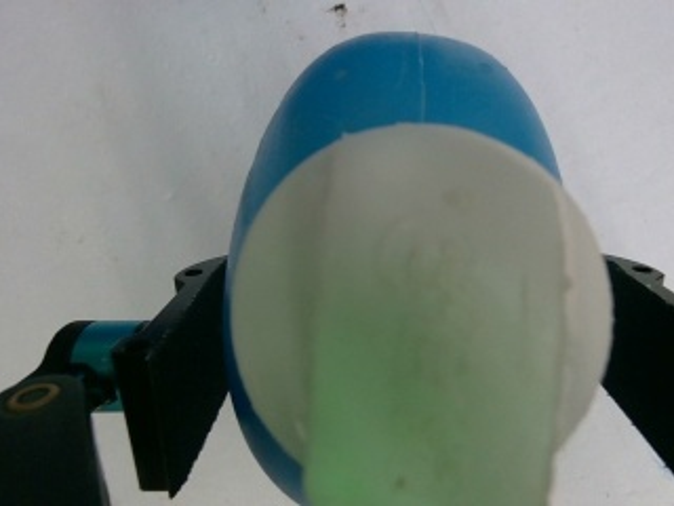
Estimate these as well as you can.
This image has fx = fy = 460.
<question>The white cap near column 411, row 317 is how far from the camera (m)? Format: JSON</question>
<answer>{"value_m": 0.050}</answer>
<question>Pixel column 104, row 241 is how far from the camera (m)? Format: JSON</question>
<answer>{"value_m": 0.236}</answer>
<question>Pixel column 664, row 26 is how far from the camera (m)? Format: JSON</question>
<answer>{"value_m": 0.229}</answer>
<question>Pixel column 554, row 43 is how far from the camera (m)? Format: JSON</question>
<answer>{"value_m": 0.231}</answer>
<question>Pixel column 658, row 192 is how far from the camera (m)? Format: JSON</question>
<answer>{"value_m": 0.223}</answer>
